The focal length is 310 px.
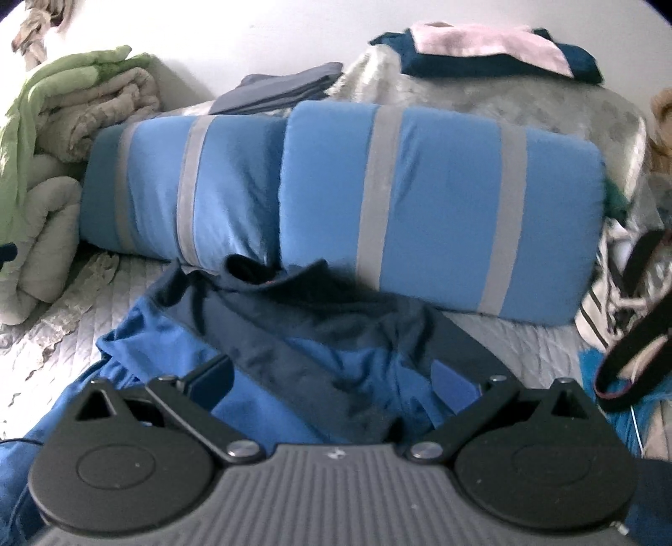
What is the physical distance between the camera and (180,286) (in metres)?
0.505

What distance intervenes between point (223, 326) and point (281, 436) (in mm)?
209

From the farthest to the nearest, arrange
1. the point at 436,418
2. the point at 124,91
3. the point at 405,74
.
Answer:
the point at 124,91
the point at 405,74
the point at 436,418

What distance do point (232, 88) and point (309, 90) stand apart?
38.3 centimetres

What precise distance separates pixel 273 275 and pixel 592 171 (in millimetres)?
602

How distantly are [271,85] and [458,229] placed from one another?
0.504 metres

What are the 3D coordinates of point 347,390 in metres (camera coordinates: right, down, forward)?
(0.014, 0.129, 0.372)

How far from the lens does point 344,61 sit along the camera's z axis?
24.90 inches

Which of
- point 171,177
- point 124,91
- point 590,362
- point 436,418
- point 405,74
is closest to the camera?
point 436,418

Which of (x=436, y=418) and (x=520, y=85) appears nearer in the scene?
(x=436, y=418)

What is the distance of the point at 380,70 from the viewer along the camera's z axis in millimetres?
484

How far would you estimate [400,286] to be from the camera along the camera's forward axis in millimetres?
518

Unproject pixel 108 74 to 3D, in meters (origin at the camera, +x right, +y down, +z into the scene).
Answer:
(-0.669, -0.623, 0.573)

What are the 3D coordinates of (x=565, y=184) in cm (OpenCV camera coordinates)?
(35.8, -15.8, 37.5)

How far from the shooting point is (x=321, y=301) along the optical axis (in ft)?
1.682

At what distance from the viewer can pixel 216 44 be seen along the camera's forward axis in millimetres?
672

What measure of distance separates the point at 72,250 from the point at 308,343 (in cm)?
67.6

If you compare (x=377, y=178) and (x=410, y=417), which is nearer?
(x=410, y=417)

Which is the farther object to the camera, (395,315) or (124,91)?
(124,91)

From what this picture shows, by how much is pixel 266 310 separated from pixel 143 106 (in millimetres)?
843

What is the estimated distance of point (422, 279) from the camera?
1.641 feet

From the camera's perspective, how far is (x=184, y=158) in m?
0.537

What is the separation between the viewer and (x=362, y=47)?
0.600m
